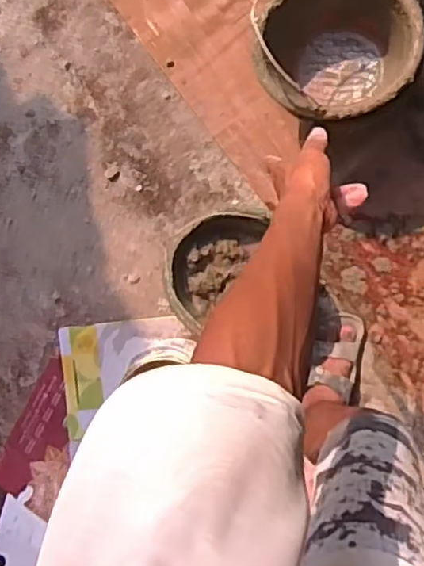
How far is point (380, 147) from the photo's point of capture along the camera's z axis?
3.830 ft

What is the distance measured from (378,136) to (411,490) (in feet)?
2.258

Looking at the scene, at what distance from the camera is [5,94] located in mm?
1219

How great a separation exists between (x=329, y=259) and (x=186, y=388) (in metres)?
0.870

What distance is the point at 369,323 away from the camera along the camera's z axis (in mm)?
1234

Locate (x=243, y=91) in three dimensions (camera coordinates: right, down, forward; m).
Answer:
(0.063, -0.392, 1.212)

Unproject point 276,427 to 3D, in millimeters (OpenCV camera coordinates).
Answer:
(34, 77, 362)

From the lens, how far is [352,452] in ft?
2.363

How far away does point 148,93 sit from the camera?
3.963ft

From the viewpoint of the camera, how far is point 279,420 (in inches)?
14.56

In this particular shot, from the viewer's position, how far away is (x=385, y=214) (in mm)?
1183

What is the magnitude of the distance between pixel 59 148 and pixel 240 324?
0.933 metres

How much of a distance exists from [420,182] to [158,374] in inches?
35.32

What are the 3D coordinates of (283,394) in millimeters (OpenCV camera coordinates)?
(41, 65, 397)

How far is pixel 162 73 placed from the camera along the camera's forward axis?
119.0 cm

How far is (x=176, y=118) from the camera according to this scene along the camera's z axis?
1215mm

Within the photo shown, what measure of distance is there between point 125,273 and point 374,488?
728mm
